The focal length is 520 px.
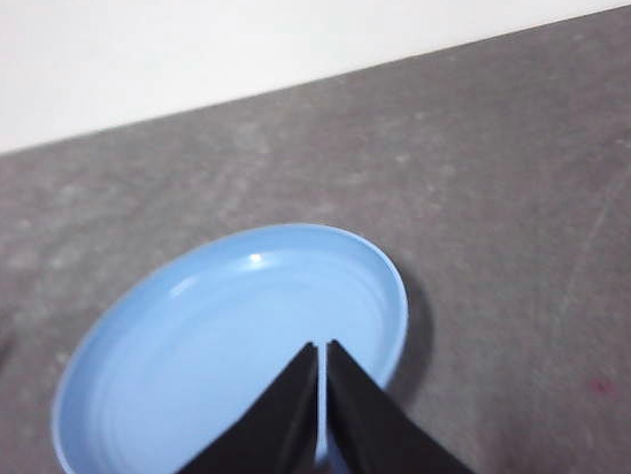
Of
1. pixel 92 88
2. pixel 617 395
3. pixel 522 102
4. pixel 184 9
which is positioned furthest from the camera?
pixel 92 88

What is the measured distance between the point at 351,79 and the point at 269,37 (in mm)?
123

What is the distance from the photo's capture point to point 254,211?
45.6 cm

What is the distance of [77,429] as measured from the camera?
27.6cm

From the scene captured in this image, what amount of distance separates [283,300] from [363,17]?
458 millimetres

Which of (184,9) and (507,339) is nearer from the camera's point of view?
(507,339)

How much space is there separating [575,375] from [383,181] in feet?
0.766

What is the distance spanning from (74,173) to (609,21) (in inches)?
26.38

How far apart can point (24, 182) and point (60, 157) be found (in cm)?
7.0

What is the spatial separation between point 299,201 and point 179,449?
235mm

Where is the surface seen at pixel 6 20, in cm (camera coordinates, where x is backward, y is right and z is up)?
(-71.6, -42.5, 29.9)

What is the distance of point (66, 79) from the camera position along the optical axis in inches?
29.81

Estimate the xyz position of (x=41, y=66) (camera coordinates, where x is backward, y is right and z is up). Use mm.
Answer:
(-750, -393, 245)

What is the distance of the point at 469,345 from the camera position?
0.877 ft

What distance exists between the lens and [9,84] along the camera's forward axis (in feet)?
2.534

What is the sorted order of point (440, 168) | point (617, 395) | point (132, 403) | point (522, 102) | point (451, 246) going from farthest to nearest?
point (522, 102) → point (440, 168) → point (451, 246) → point (132, 403) → point (617, 395)

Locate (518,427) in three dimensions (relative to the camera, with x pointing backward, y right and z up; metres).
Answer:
(-0.224, 0.087, -0.082)

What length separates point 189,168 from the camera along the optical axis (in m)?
0.581

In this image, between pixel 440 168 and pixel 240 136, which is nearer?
pixel 440 168

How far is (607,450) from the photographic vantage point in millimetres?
206

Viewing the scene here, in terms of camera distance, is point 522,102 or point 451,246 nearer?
point 451,246

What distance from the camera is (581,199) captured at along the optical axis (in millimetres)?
339

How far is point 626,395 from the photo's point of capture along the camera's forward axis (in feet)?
0.728
